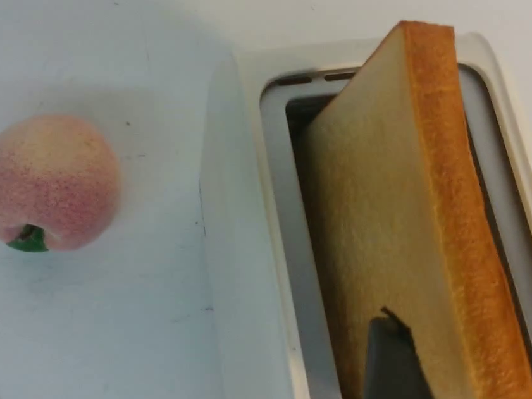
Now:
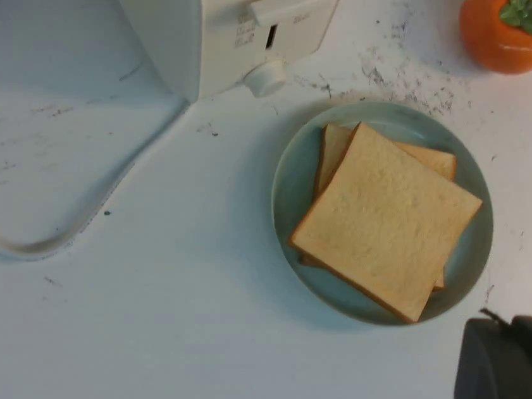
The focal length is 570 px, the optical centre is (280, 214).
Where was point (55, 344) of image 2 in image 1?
out of view
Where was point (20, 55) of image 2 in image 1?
[60, 395]
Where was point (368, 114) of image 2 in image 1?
out of view
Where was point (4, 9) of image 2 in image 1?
[65, 324]
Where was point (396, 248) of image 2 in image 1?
out of view
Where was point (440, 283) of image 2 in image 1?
out of view
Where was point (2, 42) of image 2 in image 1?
[44, 371]
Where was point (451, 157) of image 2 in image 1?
out of view
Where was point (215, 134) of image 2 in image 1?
out of view
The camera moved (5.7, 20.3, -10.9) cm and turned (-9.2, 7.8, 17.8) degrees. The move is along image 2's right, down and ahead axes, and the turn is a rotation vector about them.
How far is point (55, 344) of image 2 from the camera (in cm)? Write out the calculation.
Match in image 1: out of view, so can't triangulate
Estimated depth ≈ 38.6 cm
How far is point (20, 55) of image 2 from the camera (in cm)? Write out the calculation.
Match in image 1: (60, 395)
Lens distortion: small
With the camera's turn undone = (60, 395) rotated by (9.2, -7.8, -17.8) degrees = (34, 377)
Parallax in y = 377 - 55 = 322 px
Pixels from centre = 377 - 214 = 163 px
Depth = (focal length * move down - pixels from centre * move ahead) / parallax = (570 * 20.3 - 163 * (-10.9)) / 322 = (11571 - (-1776.7)) / 322 = 13347.7 / 322 = 41.5 cm
